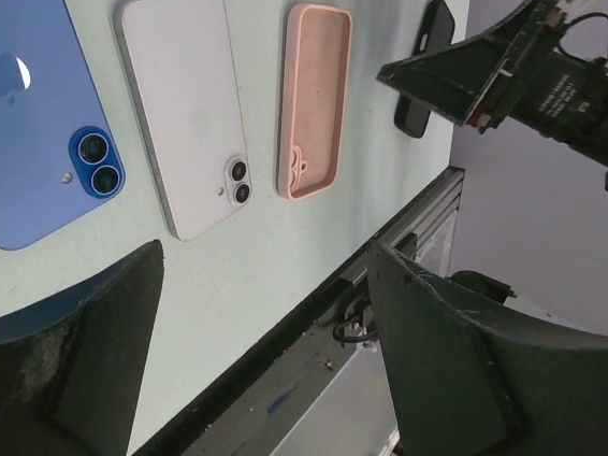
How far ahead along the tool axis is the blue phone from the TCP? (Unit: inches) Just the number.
2.2
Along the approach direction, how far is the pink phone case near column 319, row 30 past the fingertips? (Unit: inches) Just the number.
8.9
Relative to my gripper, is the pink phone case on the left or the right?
right
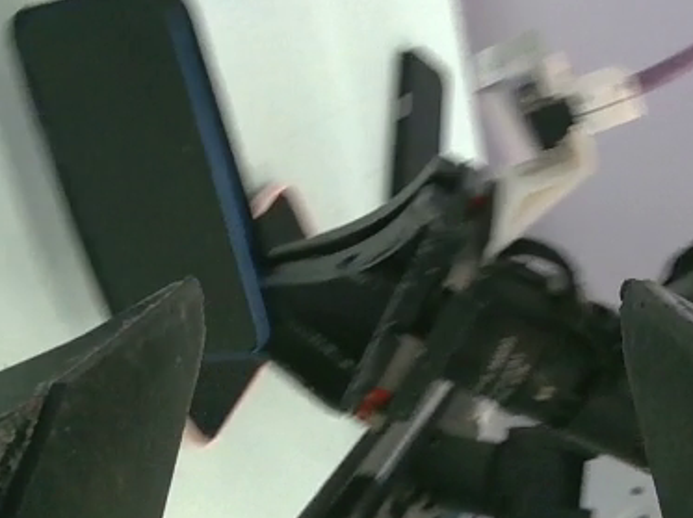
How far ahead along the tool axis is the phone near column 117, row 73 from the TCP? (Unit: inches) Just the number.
4.9
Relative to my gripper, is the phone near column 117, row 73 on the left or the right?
left
